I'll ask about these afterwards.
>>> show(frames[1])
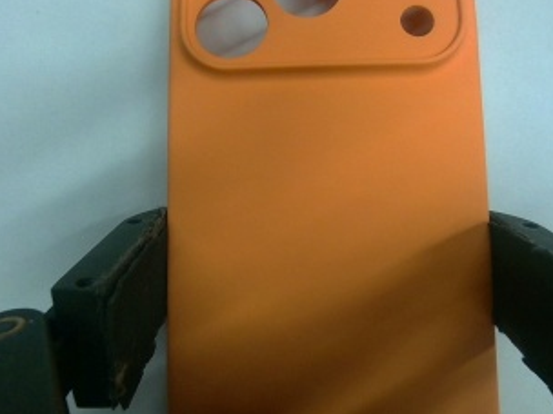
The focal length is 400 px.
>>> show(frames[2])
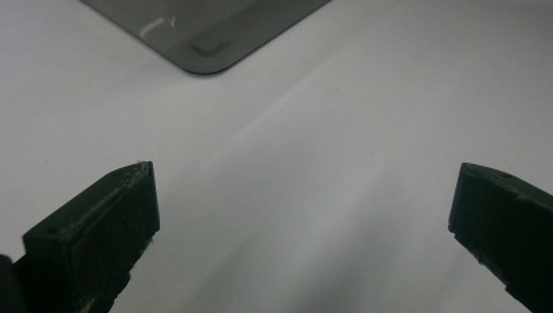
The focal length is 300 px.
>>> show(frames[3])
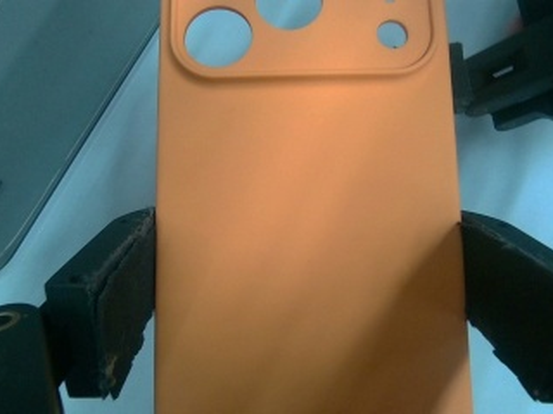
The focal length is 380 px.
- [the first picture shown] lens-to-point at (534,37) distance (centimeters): 10.9
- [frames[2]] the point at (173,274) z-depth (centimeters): 12.4
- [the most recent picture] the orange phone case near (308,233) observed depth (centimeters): 8.1
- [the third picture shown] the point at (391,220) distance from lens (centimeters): 8.2
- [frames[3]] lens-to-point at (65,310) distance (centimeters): 5.9
